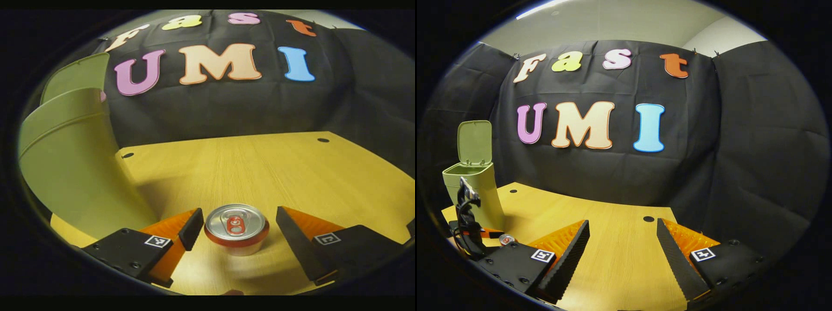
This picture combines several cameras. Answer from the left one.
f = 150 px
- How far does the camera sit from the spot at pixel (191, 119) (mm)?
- About 706 mm.
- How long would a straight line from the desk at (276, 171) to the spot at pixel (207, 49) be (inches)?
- About 24.8 in.
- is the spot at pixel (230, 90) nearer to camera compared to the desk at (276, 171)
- No.
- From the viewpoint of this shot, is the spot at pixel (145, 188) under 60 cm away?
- Yes.
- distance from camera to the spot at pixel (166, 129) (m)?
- About 0.756 m.
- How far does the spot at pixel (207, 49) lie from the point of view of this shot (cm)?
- About 48.9 cm.
